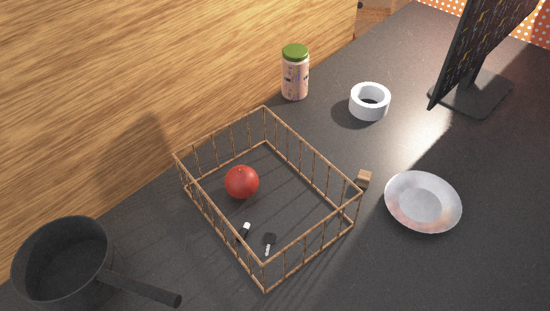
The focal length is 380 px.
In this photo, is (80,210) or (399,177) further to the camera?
(80,210)

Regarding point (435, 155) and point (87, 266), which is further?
point (435, 155)

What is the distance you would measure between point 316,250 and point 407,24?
93.3cm

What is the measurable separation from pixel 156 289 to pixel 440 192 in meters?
0.630

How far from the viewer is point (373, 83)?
1.056m

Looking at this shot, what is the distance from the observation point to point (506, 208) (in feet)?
2.762

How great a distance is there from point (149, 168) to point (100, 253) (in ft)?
1.633

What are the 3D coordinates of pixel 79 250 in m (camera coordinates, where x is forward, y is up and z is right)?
(0.797, -0.198, -0.408)

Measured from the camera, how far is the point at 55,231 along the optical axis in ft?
2.483

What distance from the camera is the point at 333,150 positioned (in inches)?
37.97

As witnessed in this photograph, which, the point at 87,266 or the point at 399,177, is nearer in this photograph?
the point at 87,266

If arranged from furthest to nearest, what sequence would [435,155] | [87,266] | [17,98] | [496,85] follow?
[496,85]
[435,155]
[17,98]
[87,266]

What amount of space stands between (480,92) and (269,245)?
0.748 meters

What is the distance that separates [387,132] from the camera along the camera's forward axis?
1.001 meters

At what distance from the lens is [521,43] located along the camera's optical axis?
1243 millimetres

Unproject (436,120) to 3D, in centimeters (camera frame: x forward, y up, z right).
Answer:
(102.4, 9.3, 43.2)

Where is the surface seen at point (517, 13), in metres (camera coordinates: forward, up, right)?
(0.991, 0.367, 0.628)

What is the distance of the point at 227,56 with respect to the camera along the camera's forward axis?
1.248m

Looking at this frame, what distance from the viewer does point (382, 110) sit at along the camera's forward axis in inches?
39.70

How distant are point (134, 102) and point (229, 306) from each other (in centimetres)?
63.9

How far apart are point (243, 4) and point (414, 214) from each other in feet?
2.608

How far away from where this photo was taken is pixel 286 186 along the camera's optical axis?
896mm

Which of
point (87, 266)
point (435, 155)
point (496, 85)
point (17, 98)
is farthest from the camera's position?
point (496, 85)
